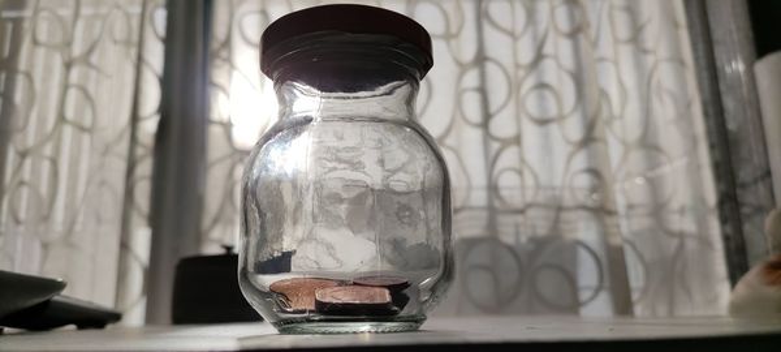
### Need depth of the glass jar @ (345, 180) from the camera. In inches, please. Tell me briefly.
The z-distance from the camera to the glass jar @ (345, 180) is 10.5 in.

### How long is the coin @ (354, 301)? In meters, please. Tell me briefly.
The estimated length of the coin @ (354, 301) is 0.021 m.

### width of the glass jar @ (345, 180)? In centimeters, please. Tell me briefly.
The estimated width of the glass jar @ (345, 180) is 5.8 cm.

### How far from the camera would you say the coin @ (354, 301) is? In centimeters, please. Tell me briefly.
The estimated depth of the coin @ (354, 301) from the camera is 23.0 cm.

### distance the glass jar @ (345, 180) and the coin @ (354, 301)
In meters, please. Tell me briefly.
Straight-line distance, the glass jar @ (345, 180) to the coin @ (354, 301): 0.048 m.

